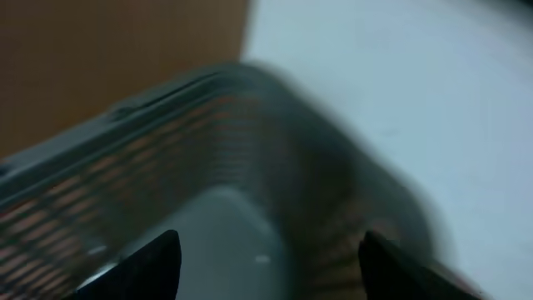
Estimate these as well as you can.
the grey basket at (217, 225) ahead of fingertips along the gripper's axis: 0.27 m
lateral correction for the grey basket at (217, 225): left
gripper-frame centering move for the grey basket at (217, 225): left: 0.08 m, down: 0.23 m
